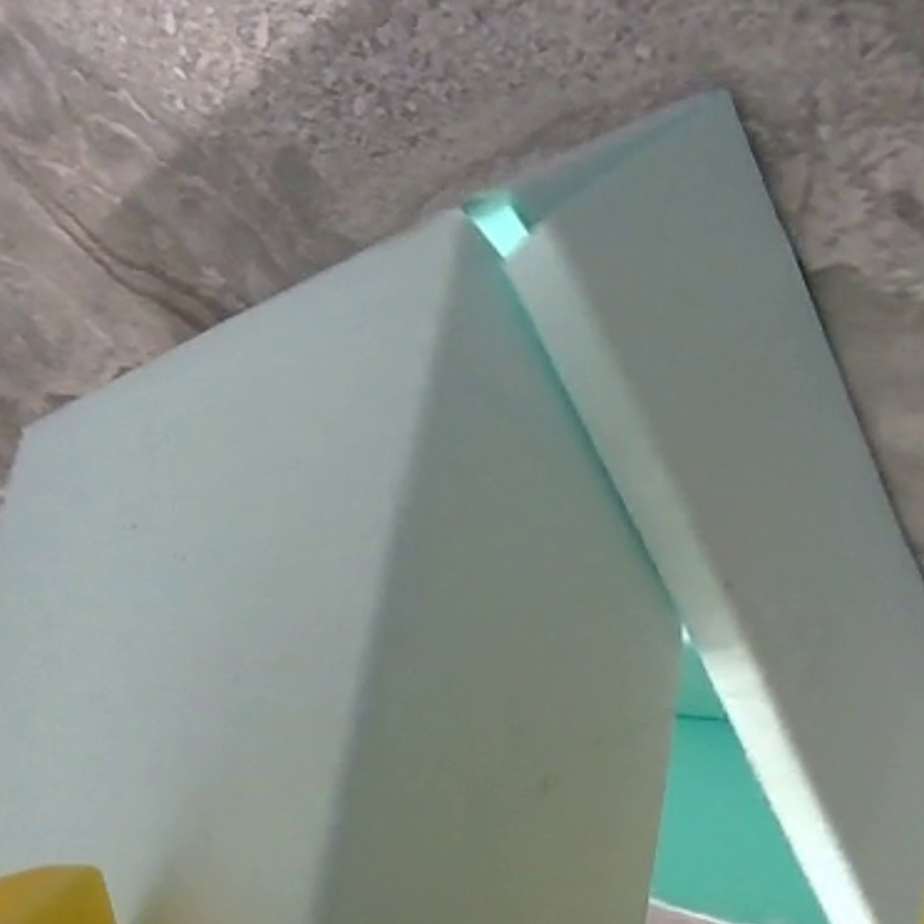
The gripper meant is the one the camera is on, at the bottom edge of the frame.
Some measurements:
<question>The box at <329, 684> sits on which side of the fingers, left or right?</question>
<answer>left</answer>
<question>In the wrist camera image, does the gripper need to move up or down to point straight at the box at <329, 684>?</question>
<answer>up</answer>
